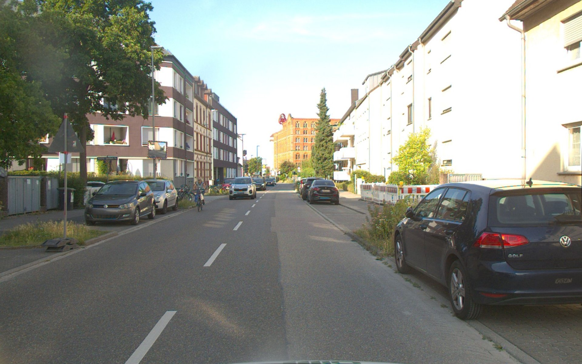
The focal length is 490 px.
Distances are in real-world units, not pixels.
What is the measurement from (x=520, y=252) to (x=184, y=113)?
173 ft

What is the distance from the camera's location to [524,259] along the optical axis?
15.8 feet

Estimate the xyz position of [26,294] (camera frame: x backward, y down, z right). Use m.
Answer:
(-6.65, 1.50, -3.66)

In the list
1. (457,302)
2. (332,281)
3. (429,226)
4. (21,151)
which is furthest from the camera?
(21,151)

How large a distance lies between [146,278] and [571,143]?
12.0 metres

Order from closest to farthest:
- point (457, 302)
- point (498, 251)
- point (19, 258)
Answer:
point (498, 251) < point (457, 302) < point (19, 258)

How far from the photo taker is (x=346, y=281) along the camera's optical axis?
7.29 metres

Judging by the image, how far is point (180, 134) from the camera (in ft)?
172

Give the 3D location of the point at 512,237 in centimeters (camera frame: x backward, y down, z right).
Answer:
(-463, 53, 205)

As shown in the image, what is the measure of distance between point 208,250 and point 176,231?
4.52m

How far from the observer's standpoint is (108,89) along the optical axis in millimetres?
28006

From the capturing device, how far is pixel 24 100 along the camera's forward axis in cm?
1879

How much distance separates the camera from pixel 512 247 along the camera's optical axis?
4.61m

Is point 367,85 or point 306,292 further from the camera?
point 367,85

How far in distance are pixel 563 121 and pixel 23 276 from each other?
531 inches

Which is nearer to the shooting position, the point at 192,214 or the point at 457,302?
the point at 457,302

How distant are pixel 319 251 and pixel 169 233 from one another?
5.71 metres

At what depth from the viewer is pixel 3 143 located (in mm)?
19688

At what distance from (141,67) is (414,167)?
1805cm

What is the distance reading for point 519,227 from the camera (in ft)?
16.0

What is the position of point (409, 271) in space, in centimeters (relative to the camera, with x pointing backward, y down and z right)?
(-789, 141, 183)

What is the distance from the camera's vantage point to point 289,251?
10.3 m

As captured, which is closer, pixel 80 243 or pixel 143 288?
pixel 143 288
